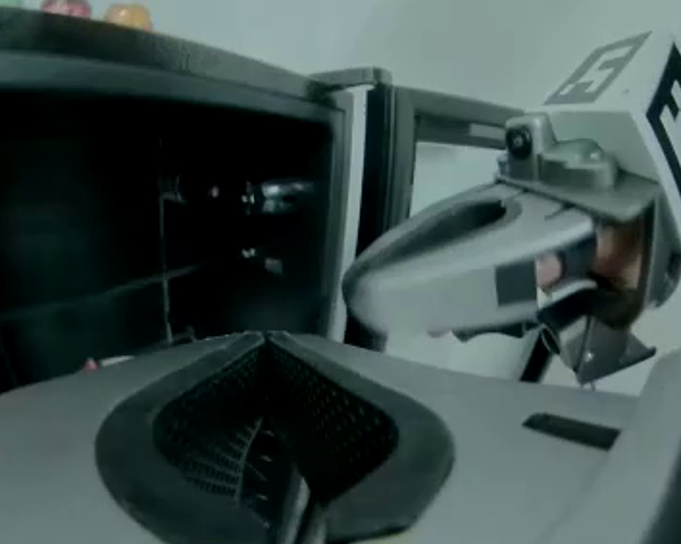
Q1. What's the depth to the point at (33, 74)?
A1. ~59 millimetres.

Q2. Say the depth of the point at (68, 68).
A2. ~70 millimetres.

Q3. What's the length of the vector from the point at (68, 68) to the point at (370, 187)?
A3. ~233 millimetres.

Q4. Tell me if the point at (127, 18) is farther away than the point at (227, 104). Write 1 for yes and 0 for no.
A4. 1

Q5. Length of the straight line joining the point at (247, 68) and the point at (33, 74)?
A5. ~117 millimetres.

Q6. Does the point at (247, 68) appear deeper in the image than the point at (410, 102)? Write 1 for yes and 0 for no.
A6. 0

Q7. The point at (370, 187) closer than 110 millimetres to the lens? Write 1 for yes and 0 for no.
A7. 0

